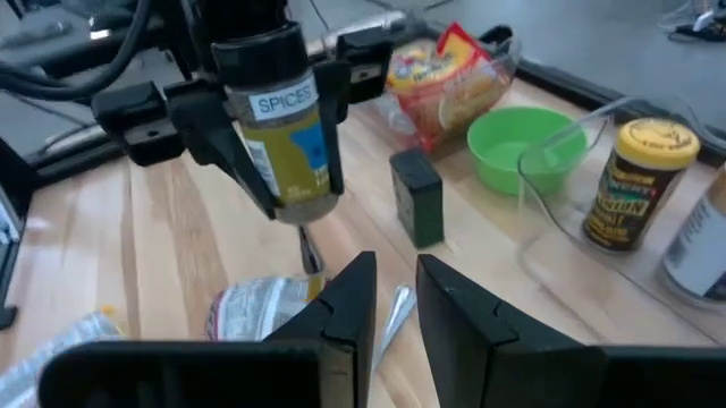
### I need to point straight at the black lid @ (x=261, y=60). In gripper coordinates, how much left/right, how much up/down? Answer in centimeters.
Left 5.8 centimeters / up 5.9 centimeters.

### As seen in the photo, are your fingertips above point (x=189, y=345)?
Yes.

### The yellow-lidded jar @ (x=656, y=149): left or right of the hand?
Right.

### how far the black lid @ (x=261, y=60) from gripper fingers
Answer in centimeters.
11.9 centimeters.

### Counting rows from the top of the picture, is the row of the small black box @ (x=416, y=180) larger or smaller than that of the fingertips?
Smaller.

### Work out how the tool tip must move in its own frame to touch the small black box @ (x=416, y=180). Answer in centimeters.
Right 3.5 centimeters / down 3.6 centimeters / forward 21.1 centimeters.

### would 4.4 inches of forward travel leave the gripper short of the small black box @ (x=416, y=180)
Yes.

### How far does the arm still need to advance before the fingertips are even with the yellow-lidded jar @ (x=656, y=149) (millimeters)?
157 millimeters.

